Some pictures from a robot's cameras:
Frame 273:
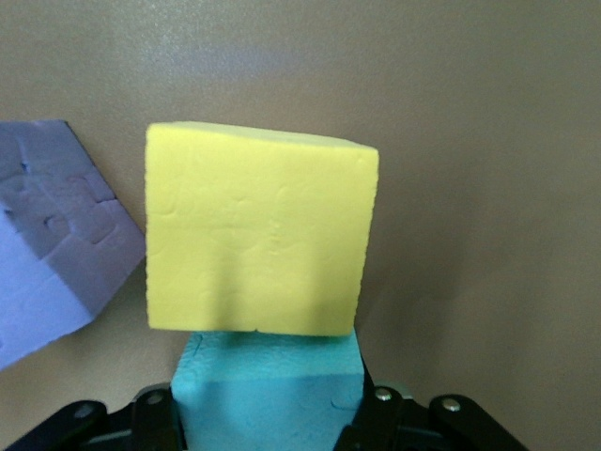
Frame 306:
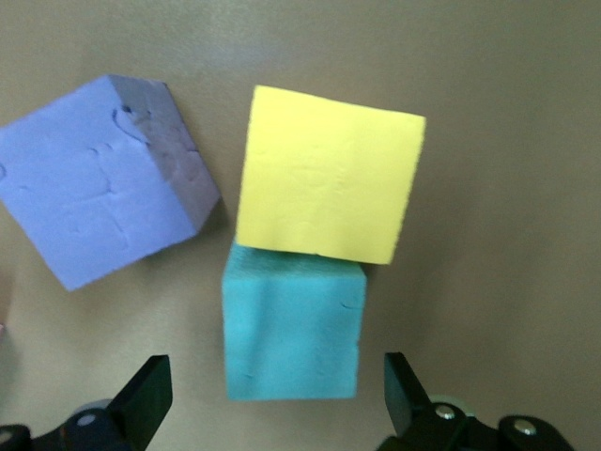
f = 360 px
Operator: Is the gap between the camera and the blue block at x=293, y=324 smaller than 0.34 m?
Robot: yes
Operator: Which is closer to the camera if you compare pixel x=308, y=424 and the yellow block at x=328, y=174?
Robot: the yellow block at x=328, y=174
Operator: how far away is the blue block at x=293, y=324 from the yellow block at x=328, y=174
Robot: approximately 0.061 m
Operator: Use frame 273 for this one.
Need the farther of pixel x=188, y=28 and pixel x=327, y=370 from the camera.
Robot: pixel x=188, y=28
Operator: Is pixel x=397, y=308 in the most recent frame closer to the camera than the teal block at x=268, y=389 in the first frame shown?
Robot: no
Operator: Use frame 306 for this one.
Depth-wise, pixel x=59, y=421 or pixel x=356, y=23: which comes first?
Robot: pixel x=356, y=23
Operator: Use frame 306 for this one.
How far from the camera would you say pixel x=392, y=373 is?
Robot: approximately 0.133 m
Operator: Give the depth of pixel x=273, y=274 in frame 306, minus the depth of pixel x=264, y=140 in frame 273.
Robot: 0.045 m
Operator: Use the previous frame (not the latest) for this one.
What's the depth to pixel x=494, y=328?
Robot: approximately 0.187 m
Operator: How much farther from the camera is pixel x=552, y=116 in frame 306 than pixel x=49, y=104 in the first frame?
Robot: 0.048 m
